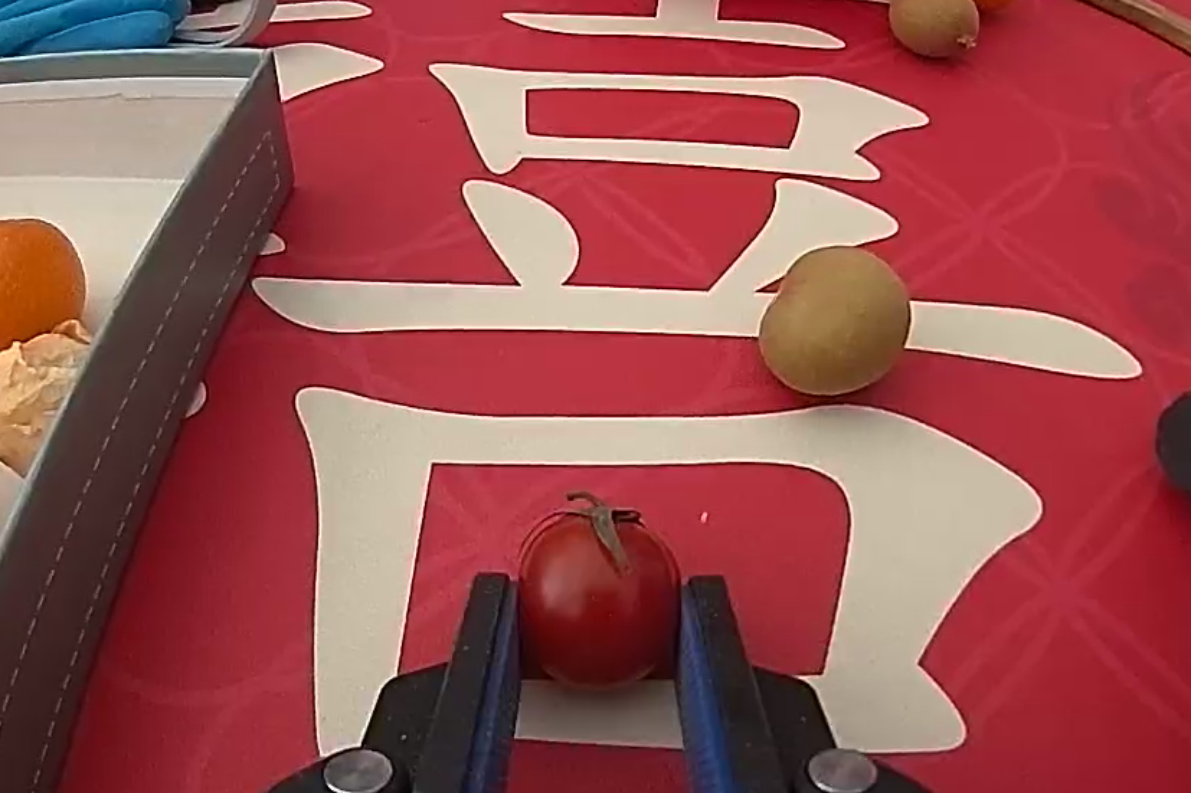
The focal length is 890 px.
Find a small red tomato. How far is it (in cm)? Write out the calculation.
Location: (596, 605)
Opposite edges: (589, 689), (604, 502)
Span in pixels = √((604 − 589)² + (689 − 502)²) = 188 px
Actual span ≈ 2.6 cm
Distance from the camera = focal length × actual span / span in pixels = 890 × 2.6 / 188 = 12.3 cm
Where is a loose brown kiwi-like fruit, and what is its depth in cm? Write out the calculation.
Location: (834, 320)
Opposite edges: (778, 380), (891, 267)
Span in pixels = √((891 − 778)² + (380 − 267)²) = 160 px
Actual span ≈ 2.8 cm
Distance from the camera = focal length × actual span / span in pixels = 890 × 2.8 / 160 = 15.6 cm
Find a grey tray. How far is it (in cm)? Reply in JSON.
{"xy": [140, 410], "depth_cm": 13.1}
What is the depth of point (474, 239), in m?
0.184
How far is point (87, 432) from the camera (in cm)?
11.4
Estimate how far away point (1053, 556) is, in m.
0.139
